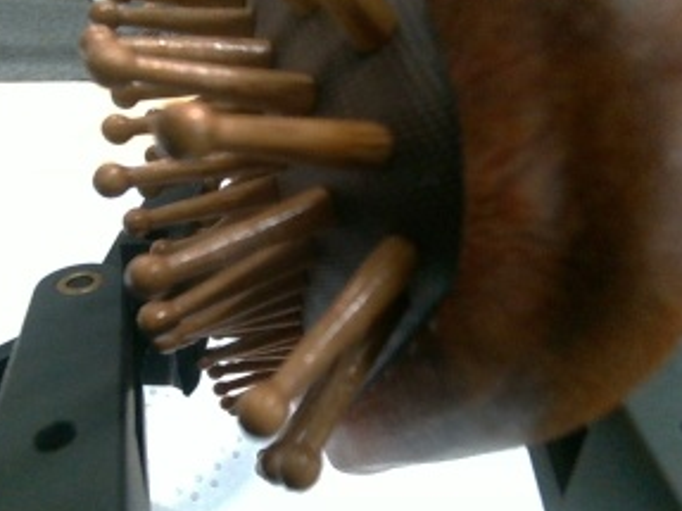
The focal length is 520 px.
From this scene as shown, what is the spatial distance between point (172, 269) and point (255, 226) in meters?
0.01

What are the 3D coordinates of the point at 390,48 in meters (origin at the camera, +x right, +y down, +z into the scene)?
(0.006, -0.025, 0.064)

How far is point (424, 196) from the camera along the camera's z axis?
0.210ft

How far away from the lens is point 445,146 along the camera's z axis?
59 mm

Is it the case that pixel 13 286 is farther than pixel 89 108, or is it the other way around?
pixel 89 108

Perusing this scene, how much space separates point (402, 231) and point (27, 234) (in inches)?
10.25

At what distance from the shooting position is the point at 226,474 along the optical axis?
24.9 centimetres

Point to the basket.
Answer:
(212,483)

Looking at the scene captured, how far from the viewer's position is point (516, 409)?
0.06 metres

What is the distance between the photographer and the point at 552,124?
0.155 ft

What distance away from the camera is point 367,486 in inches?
11.52

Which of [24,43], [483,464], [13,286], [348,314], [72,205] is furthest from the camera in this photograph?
[24,43]

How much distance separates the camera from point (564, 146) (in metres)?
0.05

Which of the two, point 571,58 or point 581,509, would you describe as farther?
point 581,509

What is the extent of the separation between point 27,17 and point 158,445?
4.788 feet

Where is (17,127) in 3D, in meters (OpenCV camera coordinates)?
(-0.204, -0.081, 0.301)

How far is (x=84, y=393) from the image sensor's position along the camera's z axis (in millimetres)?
60

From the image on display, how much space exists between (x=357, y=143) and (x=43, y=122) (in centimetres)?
32.6
